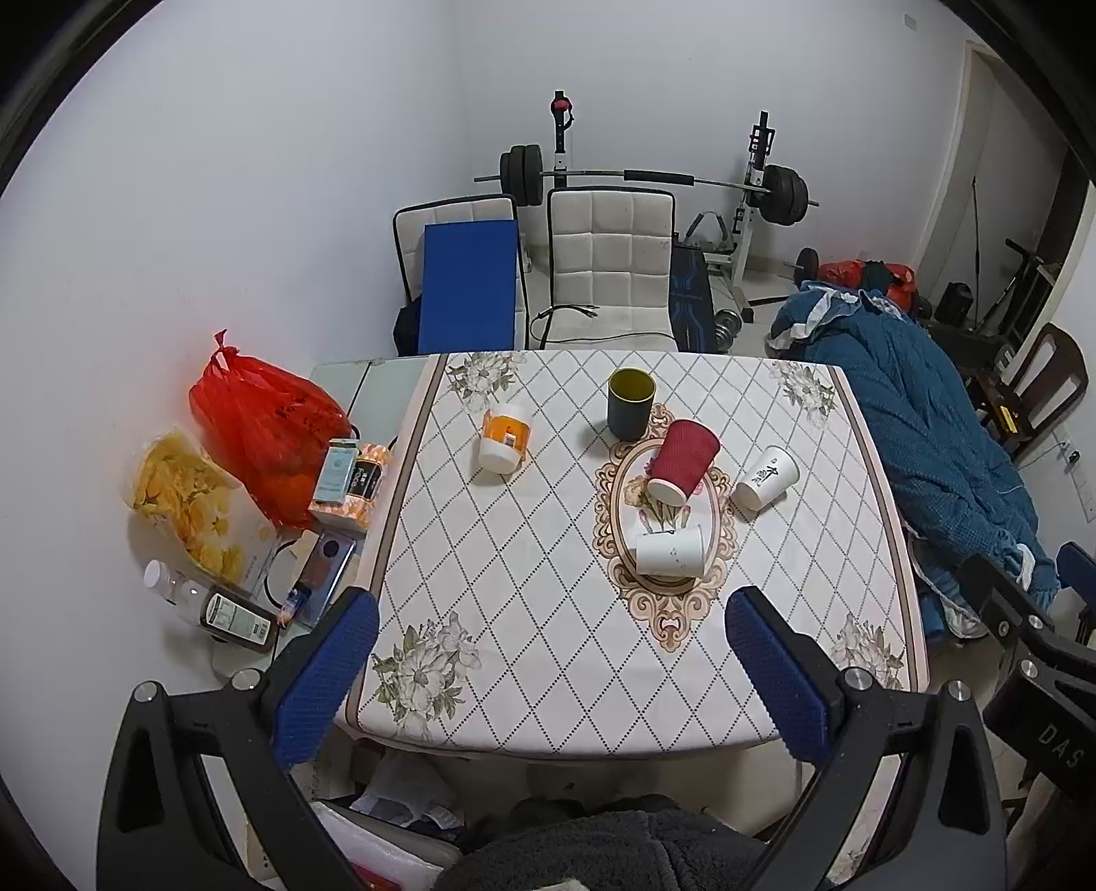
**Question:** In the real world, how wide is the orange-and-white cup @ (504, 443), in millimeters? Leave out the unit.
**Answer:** 71

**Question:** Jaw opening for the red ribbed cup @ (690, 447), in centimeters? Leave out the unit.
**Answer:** 7.4

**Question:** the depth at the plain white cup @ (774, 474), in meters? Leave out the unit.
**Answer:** 0.563

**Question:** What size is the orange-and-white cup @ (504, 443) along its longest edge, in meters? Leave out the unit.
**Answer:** 0.110

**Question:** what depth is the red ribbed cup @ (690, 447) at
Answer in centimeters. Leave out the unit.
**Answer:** 58.5

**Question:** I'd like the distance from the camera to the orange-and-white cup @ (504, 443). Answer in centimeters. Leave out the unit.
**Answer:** 61.9

